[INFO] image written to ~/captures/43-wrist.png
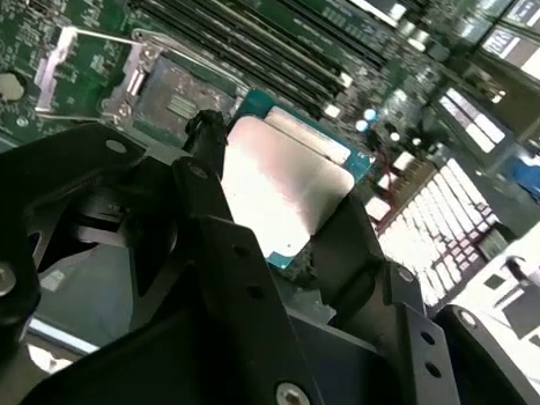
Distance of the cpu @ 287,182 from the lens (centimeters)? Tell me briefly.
Approximately 15.0 cm.
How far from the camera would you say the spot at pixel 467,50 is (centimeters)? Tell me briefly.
30.1 cm, roughly.
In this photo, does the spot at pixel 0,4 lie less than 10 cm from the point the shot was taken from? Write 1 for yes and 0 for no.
0
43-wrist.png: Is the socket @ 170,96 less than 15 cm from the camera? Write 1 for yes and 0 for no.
0
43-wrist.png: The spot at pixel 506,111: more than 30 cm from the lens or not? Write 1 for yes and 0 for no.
0
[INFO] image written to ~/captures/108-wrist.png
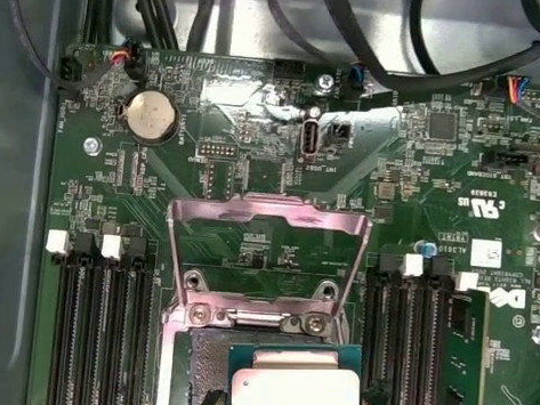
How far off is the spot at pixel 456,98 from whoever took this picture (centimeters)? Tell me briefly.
19.7 cm.
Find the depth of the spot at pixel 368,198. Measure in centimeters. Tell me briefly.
Somewhere near 19.2 cm.
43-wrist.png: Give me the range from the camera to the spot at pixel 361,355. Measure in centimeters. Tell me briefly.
Maybe 9.0 cm.
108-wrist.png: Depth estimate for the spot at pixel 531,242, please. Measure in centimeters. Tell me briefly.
The depth is 19.3 cm.
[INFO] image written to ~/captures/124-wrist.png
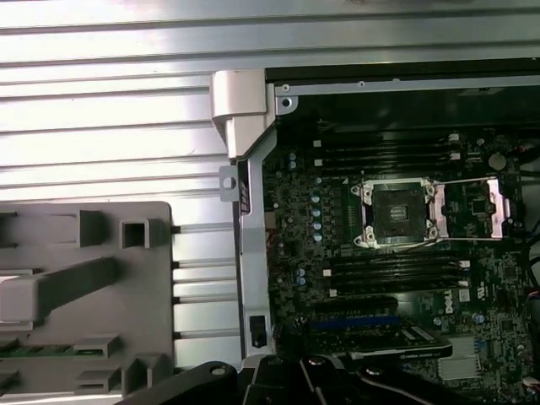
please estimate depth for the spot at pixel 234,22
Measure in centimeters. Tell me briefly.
The depth is 38.6 cm.
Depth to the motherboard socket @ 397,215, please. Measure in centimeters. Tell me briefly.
That's 36.3 cm.
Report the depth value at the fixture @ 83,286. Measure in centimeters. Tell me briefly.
Looks like 30.8 cm.
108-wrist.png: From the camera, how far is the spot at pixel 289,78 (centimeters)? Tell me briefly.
Roughly 19.5 cm from the viewpoint.
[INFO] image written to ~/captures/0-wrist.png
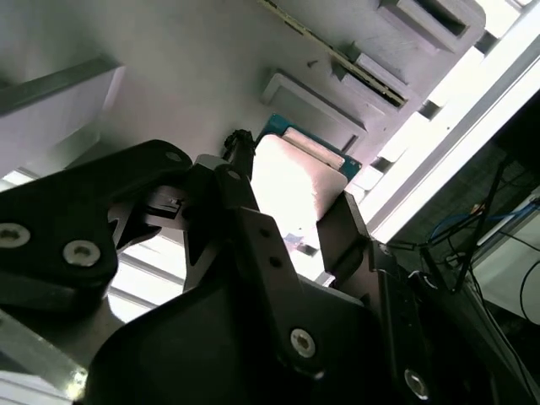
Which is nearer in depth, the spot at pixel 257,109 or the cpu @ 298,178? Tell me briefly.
Going with the cpu @ 298,178.
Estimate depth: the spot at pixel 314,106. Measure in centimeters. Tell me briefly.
Around 16.7 cm.
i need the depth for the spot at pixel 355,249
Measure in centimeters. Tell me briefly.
Somewhere near 13.0 cm.
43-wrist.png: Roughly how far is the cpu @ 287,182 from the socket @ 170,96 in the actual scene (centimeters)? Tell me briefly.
Close to 19.6 cm.
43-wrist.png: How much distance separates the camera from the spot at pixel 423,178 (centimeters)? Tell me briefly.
Roughly 31.2 cm.
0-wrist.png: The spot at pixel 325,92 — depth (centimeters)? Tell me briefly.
17.5 cm from the camera.
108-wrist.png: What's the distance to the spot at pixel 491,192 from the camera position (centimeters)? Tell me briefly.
I'd estimate 19.4 cm.
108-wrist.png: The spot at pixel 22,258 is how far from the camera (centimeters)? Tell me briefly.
Its depth is about 17.3 cm.
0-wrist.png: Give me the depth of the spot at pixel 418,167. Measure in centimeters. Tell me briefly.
Estimated at 20.3 cm.
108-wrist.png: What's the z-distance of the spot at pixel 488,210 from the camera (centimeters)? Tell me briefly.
It's 19.3 cm away.
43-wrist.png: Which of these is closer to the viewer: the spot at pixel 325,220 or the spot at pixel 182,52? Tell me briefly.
It's the spot at pixel 325,220.
